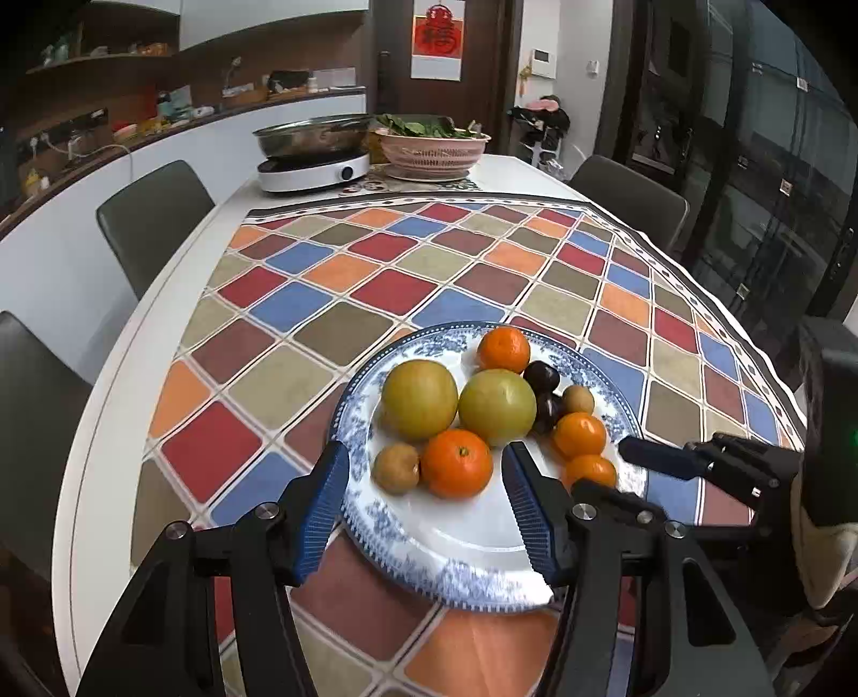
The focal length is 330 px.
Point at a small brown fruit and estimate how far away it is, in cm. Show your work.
Location: (397, 468)
Edges: (372, 469), (419, 469)
Size in pixels = 419 - 372 = 47 px
Actual size ≈ 2.6 cm
Distance = focal length × actual size / size in pixels = 330 × 2.6 / 47 = 18.3 cm
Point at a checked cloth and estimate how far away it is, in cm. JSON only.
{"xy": [376, 279], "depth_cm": 34.0}
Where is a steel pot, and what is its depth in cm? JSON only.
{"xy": [314, 142], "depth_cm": 48.3}
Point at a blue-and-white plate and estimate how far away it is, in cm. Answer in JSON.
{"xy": [461, 587], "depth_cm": 13.8}
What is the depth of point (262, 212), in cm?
49.8
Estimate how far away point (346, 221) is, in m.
0.45
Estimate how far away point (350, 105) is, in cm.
127.2
